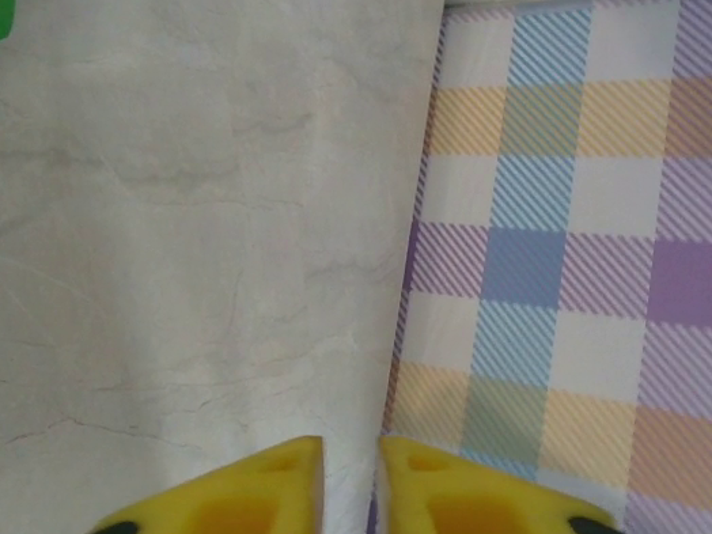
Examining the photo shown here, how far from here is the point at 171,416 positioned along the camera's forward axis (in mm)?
308

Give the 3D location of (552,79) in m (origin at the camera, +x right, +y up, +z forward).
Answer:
(0.232, 0.222, 0.632)

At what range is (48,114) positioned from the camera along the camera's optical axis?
22.3 centimetres

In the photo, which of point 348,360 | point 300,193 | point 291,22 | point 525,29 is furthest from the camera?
point 525,29

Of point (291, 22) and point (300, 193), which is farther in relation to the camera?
point (300, 193)

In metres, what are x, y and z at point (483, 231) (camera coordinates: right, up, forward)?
(0.153, 0.043, 0.647)

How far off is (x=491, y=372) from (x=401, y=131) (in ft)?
0.97

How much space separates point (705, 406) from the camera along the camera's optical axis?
533 mm

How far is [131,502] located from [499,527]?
0.898 feet

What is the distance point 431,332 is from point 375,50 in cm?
33.5

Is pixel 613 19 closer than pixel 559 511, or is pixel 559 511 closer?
pixel 559 511

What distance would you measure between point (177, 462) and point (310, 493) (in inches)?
11.00

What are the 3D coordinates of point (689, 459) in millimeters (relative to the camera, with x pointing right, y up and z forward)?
(332, -192, 534)

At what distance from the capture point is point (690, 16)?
0.58 metres

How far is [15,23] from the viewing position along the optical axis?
0.21 m

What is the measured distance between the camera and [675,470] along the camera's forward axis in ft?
1.76

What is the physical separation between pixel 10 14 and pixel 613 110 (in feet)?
1.95

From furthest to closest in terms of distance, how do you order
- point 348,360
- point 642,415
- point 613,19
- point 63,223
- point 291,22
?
point 613,19, point 642,415, point 348,360, point 291,22, point 63,223

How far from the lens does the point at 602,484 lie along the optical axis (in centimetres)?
56.3

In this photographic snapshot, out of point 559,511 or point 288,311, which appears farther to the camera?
point 288,311

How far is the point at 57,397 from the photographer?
0.24 metres

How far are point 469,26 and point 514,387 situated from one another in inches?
17.83

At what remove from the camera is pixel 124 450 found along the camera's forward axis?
0.28 m
